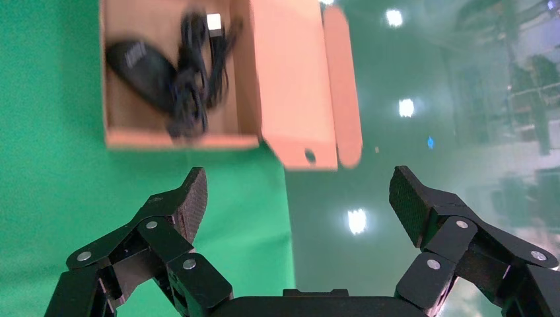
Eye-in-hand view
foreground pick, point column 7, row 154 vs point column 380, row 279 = point column 7, row 154
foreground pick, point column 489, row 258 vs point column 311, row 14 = point column 489, row 258
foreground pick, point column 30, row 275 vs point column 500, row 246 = point column 500, row 246
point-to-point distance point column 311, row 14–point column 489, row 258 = 47.9 cm
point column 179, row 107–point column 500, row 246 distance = 30.2 cm
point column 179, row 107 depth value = 31.6 cm
